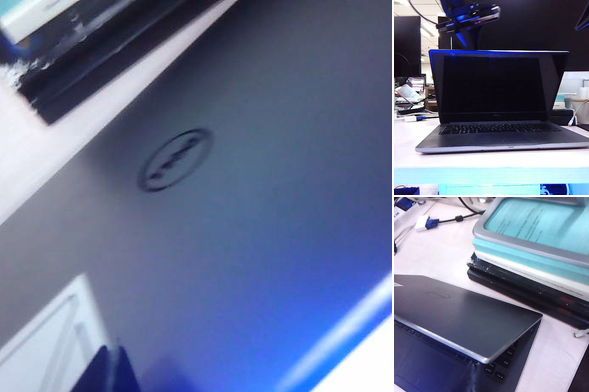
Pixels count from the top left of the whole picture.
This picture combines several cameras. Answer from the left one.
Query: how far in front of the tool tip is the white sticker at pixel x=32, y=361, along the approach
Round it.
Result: 3 cm along the approach axis.
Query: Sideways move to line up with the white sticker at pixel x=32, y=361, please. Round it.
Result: Approximately 4 cm left.
